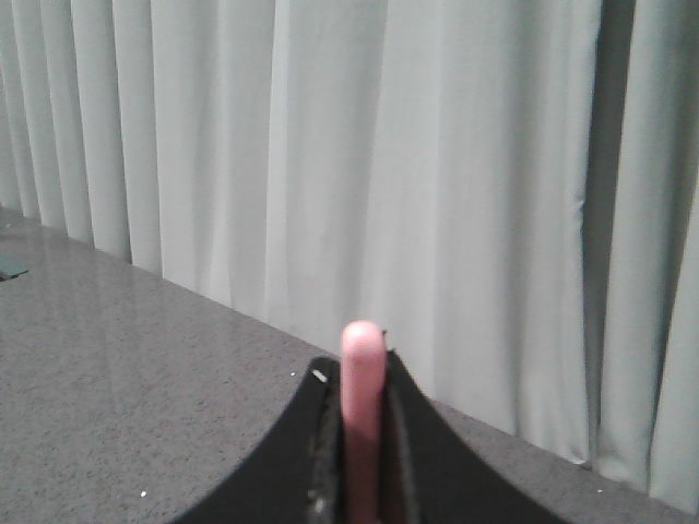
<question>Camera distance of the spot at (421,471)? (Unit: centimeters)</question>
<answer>7.2 centimeters</answer>
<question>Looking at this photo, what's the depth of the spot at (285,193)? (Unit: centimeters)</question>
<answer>80.7 centimeters</answer>
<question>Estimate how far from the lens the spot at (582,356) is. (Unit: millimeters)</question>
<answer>582 millimeters</answer>
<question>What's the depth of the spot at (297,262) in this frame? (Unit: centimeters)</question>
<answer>82.1 centimeters</answer>
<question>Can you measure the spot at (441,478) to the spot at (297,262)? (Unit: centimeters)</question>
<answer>75.7 centimeters</answer>
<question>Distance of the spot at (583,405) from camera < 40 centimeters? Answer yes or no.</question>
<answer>no</answer>
